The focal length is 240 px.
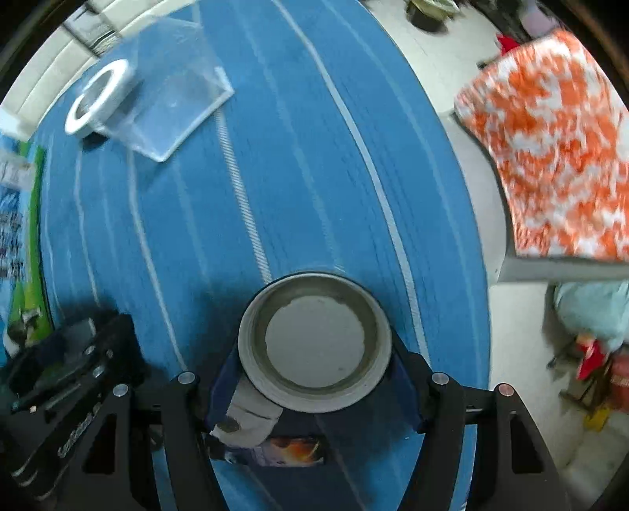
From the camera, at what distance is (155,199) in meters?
0.128

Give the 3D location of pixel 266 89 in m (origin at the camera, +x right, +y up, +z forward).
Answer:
(-0.029, 0.113, 0.121)

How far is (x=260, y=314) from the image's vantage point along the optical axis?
0.309 ft

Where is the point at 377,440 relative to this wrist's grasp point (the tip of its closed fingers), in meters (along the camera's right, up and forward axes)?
(0.044, -0.081, 0.000)

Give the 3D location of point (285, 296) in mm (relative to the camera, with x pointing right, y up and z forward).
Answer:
(-10, -11, 94)

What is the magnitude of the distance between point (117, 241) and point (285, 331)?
0.458 feet

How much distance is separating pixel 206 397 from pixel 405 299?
10.9 cm

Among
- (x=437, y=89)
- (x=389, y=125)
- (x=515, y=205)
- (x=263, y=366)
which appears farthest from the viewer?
(x=437, y=89)

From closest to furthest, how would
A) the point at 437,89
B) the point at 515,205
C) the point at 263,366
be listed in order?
the point at 263,366, the point at 515,205, the point at 437,89

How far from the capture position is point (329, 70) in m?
0.119

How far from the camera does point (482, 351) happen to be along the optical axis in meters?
0.126

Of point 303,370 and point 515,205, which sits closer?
point 303,370

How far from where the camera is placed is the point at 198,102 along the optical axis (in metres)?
0.123

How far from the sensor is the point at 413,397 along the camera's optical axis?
0.210 feet

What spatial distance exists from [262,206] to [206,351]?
0.093 m

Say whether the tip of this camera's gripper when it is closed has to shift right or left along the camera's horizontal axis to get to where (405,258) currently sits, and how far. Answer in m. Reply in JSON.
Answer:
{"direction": "right", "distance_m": 0.050}

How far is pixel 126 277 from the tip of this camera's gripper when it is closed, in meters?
0.133

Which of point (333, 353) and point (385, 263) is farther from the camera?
point (385, 263)

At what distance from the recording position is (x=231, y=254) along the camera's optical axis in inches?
5.05

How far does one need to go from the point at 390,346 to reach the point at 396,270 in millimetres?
50

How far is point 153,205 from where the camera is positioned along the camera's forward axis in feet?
0.420

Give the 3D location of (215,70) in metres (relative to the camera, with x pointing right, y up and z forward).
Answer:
(-0.069, 0.142, 0.120)

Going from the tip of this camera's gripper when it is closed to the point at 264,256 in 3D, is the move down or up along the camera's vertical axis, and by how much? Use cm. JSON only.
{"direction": "up", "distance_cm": 4.3}

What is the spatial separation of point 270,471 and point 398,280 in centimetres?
16.1

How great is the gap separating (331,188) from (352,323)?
0.072 m

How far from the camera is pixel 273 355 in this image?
0.093 metres

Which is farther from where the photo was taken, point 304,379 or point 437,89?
point 437,89
